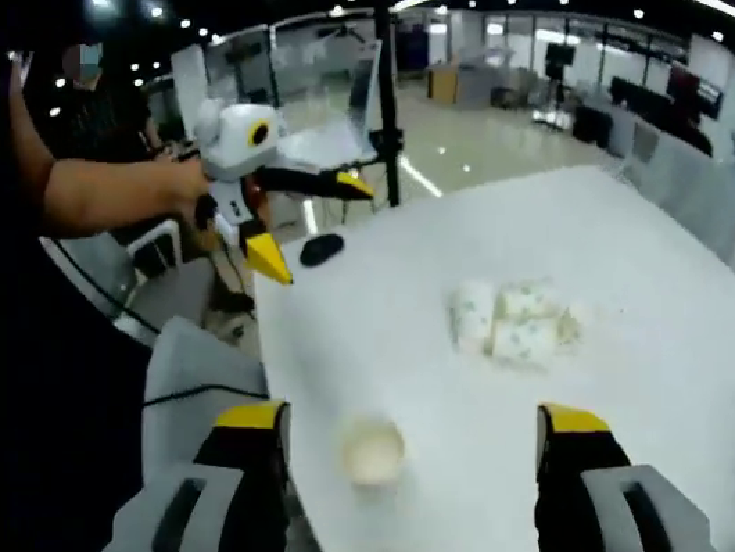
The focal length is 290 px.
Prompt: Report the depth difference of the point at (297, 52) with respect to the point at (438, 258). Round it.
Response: Along the optical axis, the point at (297, 52) is offset behind the point at (438, 258) by 12ft.

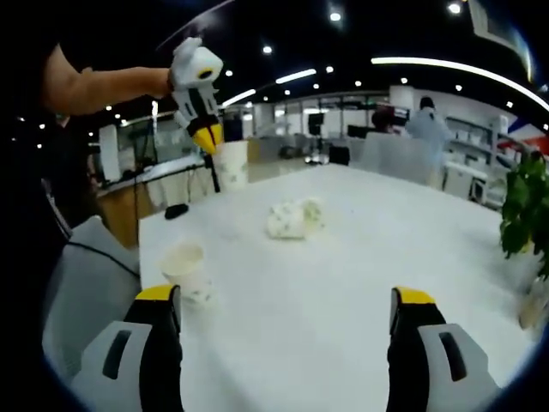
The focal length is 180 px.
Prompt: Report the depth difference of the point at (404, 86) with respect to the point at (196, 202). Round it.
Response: Along the optical axis, the point at (404, 86) is offset behind the point at (196, 202) by 8ft.

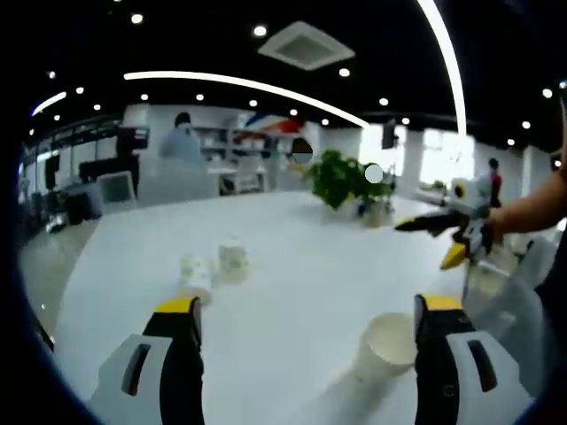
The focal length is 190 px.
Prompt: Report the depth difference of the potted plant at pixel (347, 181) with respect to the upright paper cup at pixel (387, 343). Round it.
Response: Along the optical axis, the potted plant at pixel (347, 181) is offset behind the upright paper cup at pixel (387, 343) by 2ft.

